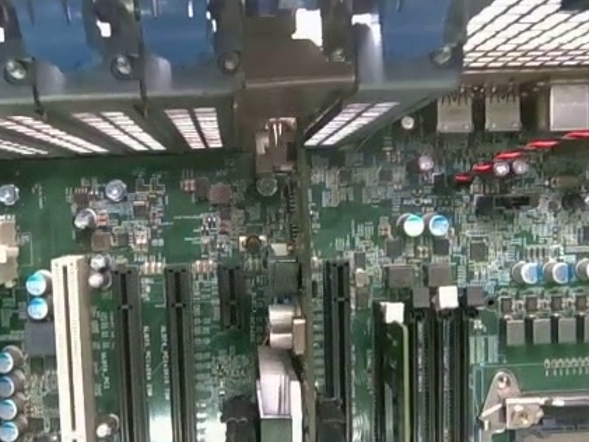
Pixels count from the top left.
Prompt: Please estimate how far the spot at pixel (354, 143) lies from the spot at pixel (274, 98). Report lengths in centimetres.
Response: The straight-line distance between the spot at pixel (354, 143) and the spot at pixel (274, 98) is 9.4 cm.

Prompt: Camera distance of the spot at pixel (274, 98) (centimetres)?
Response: From where the picture was taken, the spot at pixel (274, 98) is about 12.2 cm away.

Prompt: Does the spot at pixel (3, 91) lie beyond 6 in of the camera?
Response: No

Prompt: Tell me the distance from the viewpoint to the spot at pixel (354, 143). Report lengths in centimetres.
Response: The distance from the camera to the spot at pixel (354, 143) is 21.3 cm.

